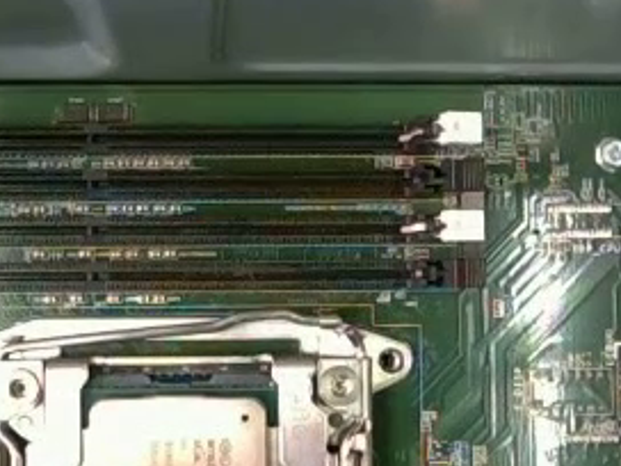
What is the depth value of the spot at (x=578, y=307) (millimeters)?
211 mm
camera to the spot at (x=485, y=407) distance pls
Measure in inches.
8.1 in
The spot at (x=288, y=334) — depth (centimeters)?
20.0 cm
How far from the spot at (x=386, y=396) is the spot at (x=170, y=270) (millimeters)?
56 mm
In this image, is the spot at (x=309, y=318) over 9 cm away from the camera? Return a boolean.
True
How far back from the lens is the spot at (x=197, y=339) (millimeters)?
199 mm
